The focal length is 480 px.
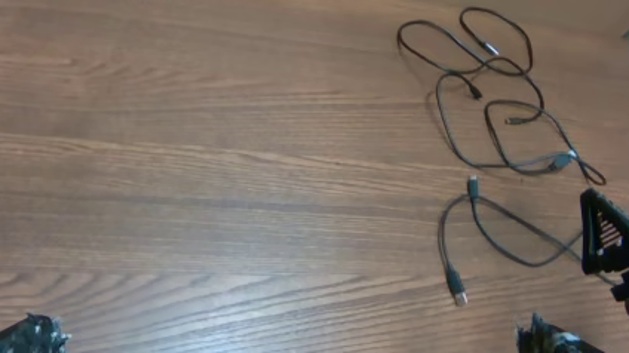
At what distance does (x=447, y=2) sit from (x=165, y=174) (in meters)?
0.65

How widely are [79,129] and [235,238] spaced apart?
0.728 ft

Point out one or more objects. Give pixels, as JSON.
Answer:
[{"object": "separate strand", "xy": [444, 239]}]

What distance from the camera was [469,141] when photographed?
74.5cm

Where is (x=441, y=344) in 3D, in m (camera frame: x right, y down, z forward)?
(0.144, 0.192, 0.555)

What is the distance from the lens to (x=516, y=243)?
0.67m

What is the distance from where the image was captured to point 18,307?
1.435 ft

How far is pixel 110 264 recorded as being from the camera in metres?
0.48

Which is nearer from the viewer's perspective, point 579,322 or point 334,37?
point 579,322

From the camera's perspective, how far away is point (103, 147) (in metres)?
0.55

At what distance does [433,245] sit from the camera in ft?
2.04

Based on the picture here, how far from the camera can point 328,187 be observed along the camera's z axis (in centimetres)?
61.9

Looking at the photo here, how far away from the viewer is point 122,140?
1.840 ft

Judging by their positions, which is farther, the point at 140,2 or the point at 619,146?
the point at 619,146

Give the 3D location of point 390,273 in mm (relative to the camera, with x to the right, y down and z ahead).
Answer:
(91, 116, 582)

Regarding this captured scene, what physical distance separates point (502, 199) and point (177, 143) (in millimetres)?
459

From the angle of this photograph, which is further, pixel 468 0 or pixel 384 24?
pixel 468 0

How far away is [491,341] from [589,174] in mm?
376
